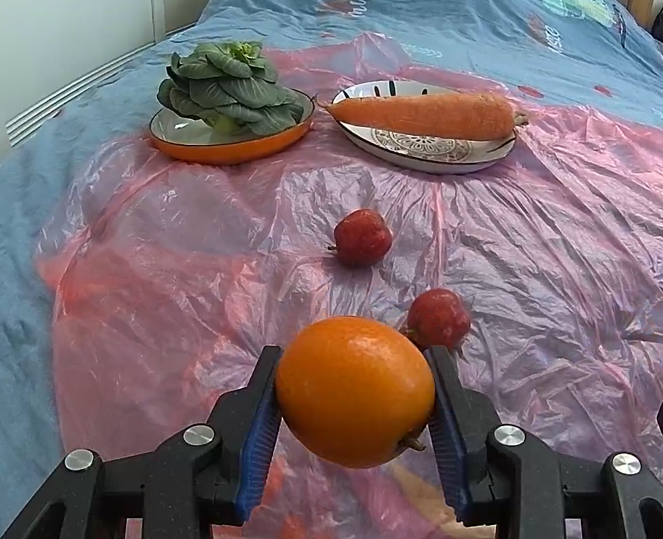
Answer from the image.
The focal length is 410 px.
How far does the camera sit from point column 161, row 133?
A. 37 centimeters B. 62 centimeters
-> A
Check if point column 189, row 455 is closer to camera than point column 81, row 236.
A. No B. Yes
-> B
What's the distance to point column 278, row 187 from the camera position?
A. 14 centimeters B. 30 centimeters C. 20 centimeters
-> B
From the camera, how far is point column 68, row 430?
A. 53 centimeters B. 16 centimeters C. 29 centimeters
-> B
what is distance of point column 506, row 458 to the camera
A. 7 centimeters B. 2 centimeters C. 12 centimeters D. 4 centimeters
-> A
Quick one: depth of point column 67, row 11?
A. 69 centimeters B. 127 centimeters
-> A
